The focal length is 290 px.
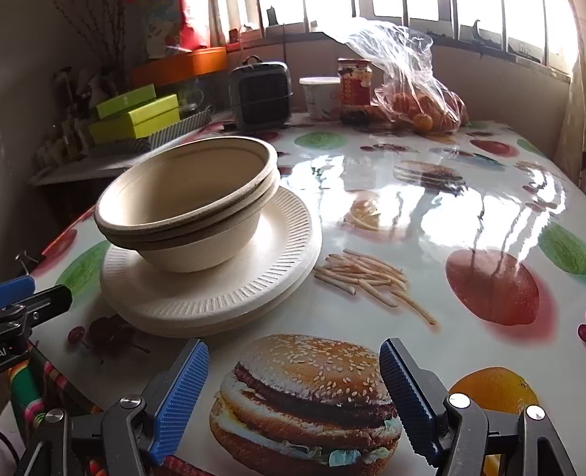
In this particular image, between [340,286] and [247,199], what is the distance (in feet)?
0.277

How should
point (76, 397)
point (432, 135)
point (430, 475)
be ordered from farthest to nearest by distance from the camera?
point (432, 135)
point (76, 397)
point (430, 475)

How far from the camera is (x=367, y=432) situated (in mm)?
106

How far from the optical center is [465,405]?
0.201ft

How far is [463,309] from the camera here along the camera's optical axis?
0.158 m

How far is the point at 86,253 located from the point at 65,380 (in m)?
0.164

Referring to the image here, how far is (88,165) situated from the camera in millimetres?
633

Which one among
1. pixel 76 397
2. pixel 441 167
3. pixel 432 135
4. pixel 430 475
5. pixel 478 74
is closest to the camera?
pixel 430 475

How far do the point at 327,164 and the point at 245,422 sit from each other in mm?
310

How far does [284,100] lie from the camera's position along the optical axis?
0.517m

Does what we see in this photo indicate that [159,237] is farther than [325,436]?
Yes

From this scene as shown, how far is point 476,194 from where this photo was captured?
0.279 m

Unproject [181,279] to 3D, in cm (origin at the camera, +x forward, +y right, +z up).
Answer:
(18.7, -7.7, -2.7)

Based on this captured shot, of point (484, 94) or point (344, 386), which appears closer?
point (344, 386)

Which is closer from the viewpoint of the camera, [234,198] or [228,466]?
[228,466]

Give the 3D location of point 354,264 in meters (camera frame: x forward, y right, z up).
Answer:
(0.202, 0.044, -0.018)

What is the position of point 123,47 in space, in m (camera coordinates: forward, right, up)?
(0.736, -0.602, 0.712)

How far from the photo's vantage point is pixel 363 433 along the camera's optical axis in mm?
105

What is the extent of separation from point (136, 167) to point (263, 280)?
0.145 metres

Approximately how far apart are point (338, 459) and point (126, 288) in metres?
0.167

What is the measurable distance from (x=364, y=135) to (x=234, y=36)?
0.658 meters

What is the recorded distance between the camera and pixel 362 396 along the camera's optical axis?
122 mm

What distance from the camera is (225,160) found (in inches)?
8.87
